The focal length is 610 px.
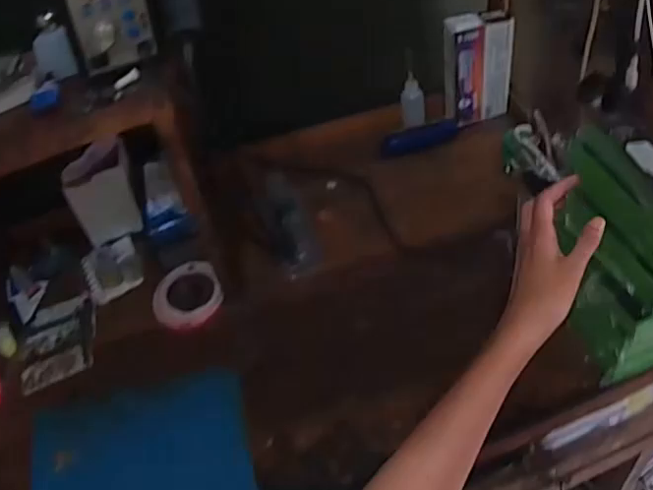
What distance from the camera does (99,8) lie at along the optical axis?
53.5 cm

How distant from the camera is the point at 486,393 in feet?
1.32

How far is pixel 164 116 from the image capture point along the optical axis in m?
0.56

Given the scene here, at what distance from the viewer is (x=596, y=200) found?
21.07 inches

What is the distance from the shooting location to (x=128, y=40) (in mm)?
568

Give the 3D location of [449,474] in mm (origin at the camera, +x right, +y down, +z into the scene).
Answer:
(73, 152, 376)

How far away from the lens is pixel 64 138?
549 mm

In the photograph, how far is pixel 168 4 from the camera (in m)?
0.51

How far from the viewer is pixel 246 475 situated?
588 mm

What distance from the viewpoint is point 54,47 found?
580 mm
